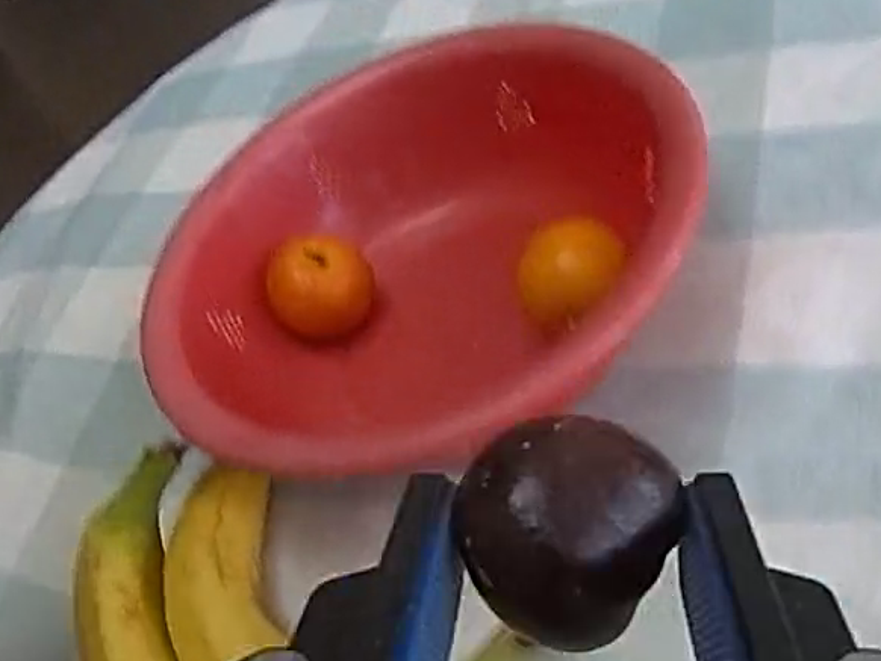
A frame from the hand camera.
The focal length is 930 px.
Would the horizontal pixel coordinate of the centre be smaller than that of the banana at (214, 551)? No
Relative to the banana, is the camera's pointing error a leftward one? No
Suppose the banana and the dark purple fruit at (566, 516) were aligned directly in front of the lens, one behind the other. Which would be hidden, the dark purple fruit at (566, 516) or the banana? The banana
